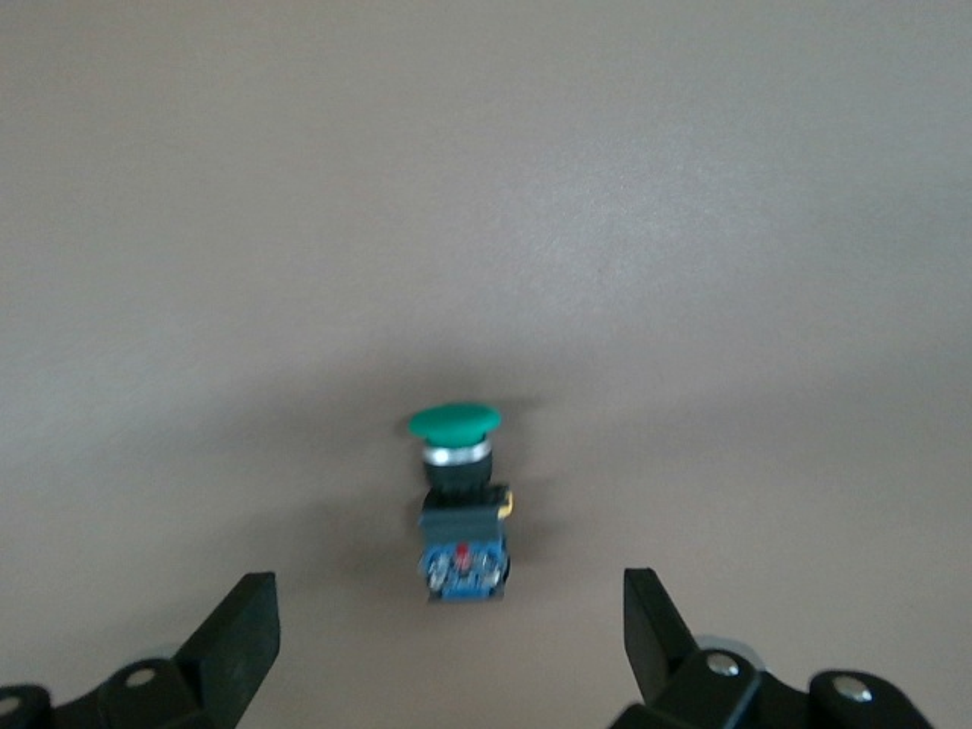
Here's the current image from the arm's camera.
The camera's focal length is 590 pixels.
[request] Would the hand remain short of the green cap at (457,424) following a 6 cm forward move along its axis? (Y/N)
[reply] Y
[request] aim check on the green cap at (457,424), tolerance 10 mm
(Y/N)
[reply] N
